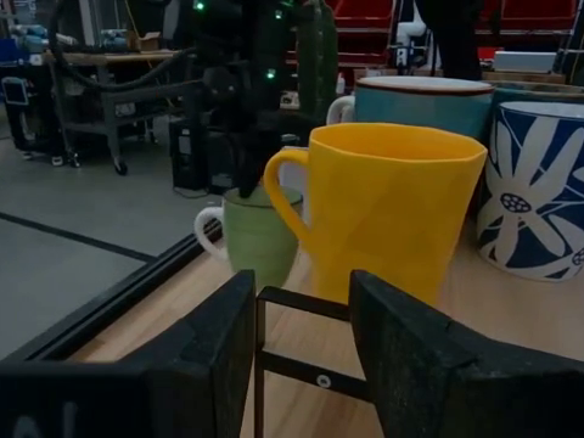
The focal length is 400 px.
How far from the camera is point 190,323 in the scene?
0.07 metres

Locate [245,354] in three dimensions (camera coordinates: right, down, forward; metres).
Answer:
(-0.011, 0.031, 0.088)

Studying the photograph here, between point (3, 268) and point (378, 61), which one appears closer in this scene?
point (3, 268)

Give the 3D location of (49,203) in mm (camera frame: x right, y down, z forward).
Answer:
(-1833, -115, 2869)

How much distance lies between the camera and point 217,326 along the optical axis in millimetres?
71

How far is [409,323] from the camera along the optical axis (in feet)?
0.24

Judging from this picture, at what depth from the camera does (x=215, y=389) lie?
62mm

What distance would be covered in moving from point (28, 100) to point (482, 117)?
165.13 inches

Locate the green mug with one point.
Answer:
(260, 237)

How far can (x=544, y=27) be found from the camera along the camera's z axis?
370.9 cm

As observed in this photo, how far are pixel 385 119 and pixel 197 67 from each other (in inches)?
8.49

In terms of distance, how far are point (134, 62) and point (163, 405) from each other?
13.780ft

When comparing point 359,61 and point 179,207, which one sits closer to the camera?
point 179,207

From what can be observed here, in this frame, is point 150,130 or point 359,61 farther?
point 150,130

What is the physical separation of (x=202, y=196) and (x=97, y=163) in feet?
4.52

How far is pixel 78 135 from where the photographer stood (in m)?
3.76

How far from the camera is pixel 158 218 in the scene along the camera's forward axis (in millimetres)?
2737

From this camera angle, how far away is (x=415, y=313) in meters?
0.08
